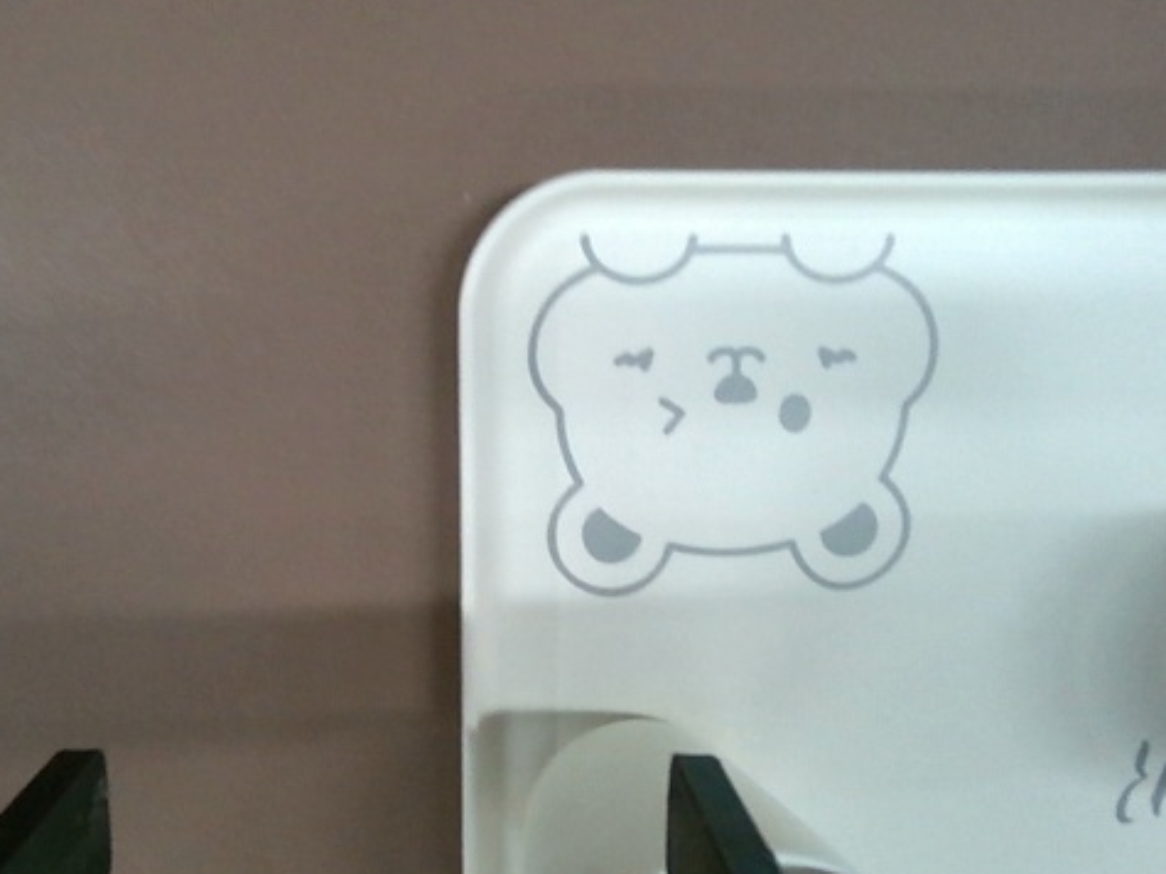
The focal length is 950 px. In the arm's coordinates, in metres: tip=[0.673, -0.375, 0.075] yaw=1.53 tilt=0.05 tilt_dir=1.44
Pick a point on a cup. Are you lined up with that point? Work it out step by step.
Cup: pixel (627, 867)
Where the gripper would land: (391, 657)
Gap right in the picture ≈ 0.046 m
Gap up in the picture ≈ -0.023 m
Picture right, in the arm's axes = (cos(yaw), sin(yaw)) = (cos(1.53), sin(1.53)) = (0.041, 0.999)
Picture up, in the arm's axes = (-sin(yaw), cos(yaw)) = (-0.999, 0.041)
Move = gap right × picture right + gap up × picture up = 0.046 × (0.041, 0.999) + (-0.023) × (-0.999, 0.041) = (0.025, 0.045) m
Goal = tip + move = (0.673, -0.375) + (0.025, 0.045) = (0.698, -0.330) m
Distance to move = √(0.025² + 0.045²) = 0.051 m
Lined up (within 0.02 m)? 0.051 ≥ 0.02, so no
